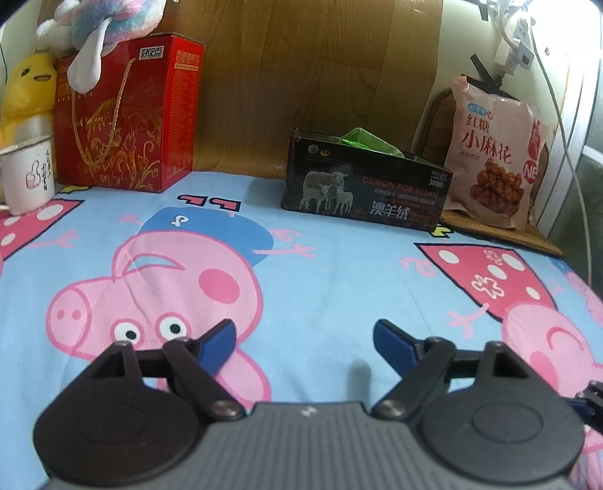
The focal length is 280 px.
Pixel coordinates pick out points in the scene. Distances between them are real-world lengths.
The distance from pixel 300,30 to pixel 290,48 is 33 millimetres.
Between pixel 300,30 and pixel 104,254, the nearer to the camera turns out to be pixel 104,254.
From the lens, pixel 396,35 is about 307 millimetres away.
